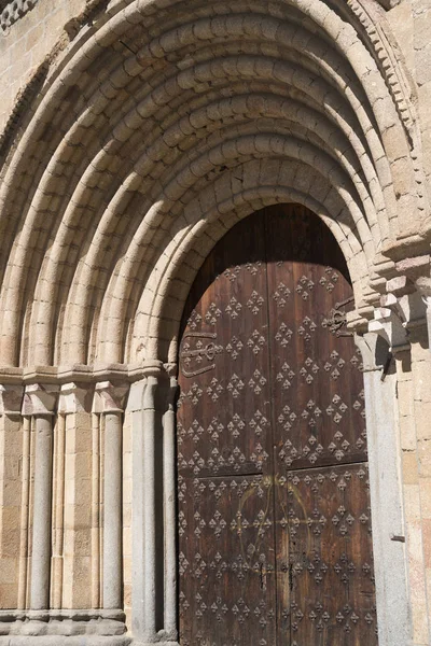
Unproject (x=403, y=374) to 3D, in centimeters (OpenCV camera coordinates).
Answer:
(100, 27, 530)

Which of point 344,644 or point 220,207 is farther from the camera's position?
point 220,207

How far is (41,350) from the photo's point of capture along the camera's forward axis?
7.77 metres

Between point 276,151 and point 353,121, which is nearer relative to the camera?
point 353,121

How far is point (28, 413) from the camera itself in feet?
25.6

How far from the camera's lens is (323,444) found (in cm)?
663

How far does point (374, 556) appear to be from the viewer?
5824 mm

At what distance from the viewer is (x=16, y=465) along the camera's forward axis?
773 centimetres

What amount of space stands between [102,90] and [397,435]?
11.0ft

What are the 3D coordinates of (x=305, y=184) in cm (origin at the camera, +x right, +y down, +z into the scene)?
(62, -95, 685)

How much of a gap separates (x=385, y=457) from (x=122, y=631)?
2.68 metres

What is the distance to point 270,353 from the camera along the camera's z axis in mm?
7098

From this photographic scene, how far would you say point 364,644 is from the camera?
6.16m

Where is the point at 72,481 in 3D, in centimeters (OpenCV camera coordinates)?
(-108, 121, 755)

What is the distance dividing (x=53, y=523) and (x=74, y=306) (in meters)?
1.68

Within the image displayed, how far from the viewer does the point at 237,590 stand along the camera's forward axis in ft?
22.9

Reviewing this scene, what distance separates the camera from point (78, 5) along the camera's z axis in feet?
23.7

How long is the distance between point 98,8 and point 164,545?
391 centimetres

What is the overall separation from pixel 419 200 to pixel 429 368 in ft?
2.66

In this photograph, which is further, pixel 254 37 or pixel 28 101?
pixel 28 101

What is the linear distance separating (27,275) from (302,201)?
7.78 ft
